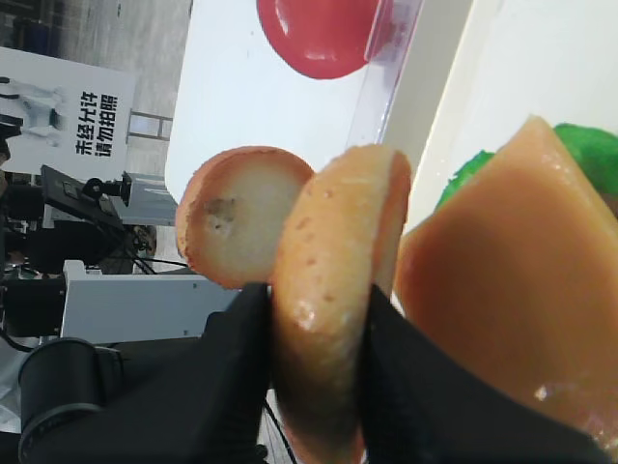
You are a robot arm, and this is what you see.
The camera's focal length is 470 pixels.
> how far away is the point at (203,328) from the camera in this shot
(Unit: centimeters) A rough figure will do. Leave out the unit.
98
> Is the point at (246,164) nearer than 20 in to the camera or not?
yes
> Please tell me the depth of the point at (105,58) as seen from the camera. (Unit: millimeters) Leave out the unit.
5589
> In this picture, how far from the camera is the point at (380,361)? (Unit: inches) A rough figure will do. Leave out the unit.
3
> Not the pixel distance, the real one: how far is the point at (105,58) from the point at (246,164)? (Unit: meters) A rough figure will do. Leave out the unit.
6.10
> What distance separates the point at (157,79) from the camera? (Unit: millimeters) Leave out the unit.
3818
